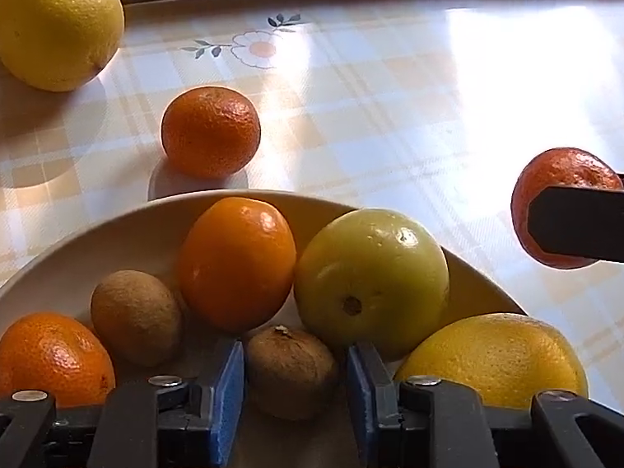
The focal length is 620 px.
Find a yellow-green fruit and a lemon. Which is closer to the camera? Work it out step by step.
Yellow-green fruit: at (374, 276), depth ≈ 16.8 cm
Lemon: at (53, 12), depth ≈ 21.5 cm
Compare the depths: 16.8 < 21.5
Closer to the camera: yellow-green fruit
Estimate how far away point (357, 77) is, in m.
0.30
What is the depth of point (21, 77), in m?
0.23
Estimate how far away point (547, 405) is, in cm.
9.0
